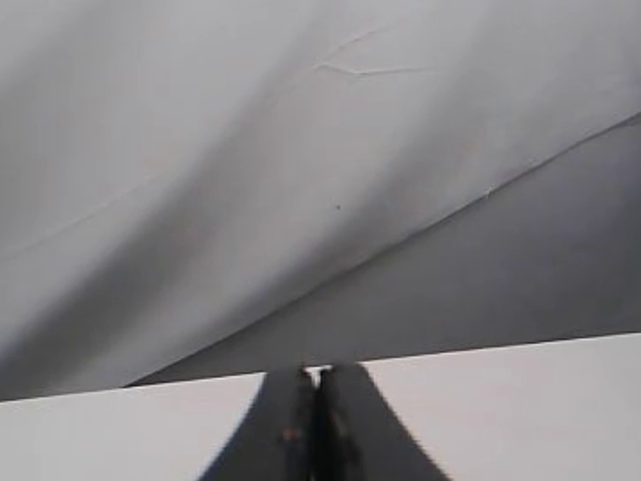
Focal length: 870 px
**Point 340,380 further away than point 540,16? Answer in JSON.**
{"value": false}

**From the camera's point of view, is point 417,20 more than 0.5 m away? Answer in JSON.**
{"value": true}

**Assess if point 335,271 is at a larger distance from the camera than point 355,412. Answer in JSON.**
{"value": true}

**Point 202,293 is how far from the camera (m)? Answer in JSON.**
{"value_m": 0.930}

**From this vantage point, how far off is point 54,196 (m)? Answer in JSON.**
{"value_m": 0.848}

